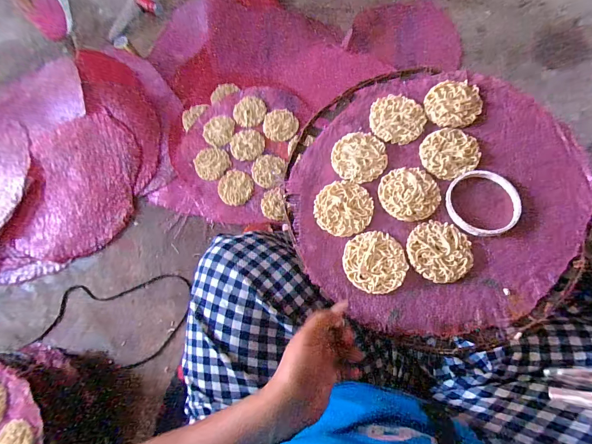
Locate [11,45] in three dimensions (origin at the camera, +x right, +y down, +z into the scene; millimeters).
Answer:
(-718, -450, 876)

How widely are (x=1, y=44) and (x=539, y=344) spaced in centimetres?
129.8

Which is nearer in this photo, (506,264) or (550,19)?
(506,264)

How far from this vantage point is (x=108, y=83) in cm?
81.1

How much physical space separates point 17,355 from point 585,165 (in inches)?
35.00

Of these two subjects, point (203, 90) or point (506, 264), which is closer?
point (506, 264)

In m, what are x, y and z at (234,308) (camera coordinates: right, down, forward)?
(-0.075, 0.108, 0.415)

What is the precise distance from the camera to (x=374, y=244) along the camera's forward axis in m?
0.39

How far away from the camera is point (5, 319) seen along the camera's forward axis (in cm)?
71.1

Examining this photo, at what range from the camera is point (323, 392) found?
316mm

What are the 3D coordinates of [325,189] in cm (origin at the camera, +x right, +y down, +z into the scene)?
(4.2, -4.5, 43.3)

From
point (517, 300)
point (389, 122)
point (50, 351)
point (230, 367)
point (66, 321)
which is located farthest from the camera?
point (66, 321)

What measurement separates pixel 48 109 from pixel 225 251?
69.7 centimetres

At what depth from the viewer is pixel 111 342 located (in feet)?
2.14

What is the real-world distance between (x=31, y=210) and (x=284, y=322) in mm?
704

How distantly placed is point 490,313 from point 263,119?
1.954ft

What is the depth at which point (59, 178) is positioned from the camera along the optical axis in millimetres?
794

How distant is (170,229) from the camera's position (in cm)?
70.9

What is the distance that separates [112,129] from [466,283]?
823 mm

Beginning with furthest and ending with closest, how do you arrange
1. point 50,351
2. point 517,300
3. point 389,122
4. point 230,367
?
1. point 50,351
2. point 389,122
3. point 230,367
4. point 517,300

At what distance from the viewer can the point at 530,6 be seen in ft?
2.29

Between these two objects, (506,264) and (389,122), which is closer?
(506,264)

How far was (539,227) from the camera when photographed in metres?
0.38
